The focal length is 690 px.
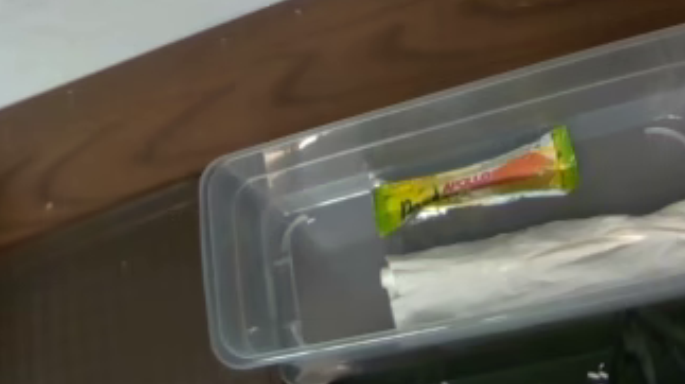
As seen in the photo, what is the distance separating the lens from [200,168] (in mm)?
567

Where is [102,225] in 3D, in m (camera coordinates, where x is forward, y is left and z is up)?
(0.576, 0.205, -0.029)

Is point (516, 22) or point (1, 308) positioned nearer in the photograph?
point (516, 22)

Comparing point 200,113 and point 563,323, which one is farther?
point 200,113

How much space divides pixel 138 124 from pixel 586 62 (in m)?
0.37

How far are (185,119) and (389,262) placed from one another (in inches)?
9.26

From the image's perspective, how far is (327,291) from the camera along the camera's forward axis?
0.50 meters

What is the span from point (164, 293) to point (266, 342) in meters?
0.13

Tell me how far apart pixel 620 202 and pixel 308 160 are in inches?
7.80

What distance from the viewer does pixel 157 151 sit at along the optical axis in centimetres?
58.6

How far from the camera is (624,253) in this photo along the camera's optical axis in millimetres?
434

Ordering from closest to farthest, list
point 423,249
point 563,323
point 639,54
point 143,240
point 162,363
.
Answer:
1. point 639,54
2. point 563,323
3. point 423,249
4. point 162,363
5. point 143,240

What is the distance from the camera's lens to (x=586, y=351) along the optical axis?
44.0 cm

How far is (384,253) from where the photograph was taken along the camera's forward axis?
49.2 cm

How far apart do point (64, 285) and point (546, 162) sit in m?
0.39

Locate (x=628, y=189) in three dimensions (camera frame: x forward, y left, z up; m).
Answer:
(0.458, -0.178, 0.003)

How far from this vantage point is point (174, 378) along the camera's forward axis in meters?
0.51

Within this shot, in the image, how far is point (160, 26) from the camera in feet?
1.96

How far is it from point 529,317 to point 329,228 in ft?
0.51

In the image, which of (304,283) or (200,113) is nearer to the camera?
(304,283)

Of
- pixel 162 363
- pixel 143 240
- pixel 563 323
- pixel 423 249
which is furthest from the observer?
pixel 143 240

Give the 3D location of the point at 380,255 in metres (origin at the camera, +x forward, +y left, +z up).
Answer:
(0.493, -0.025, -0.043)

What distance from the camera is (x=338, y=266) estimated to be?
50.2cm
